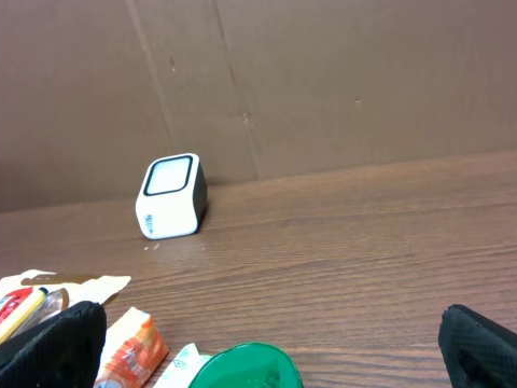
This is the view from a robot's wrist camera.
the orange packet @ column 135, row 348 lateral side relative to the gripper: Left.
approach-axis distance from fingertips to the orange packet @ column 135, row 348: 13.5 cm.
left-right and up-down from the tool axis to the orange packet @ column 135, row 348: Left by 11.6 cm; down by 16.5 cm.
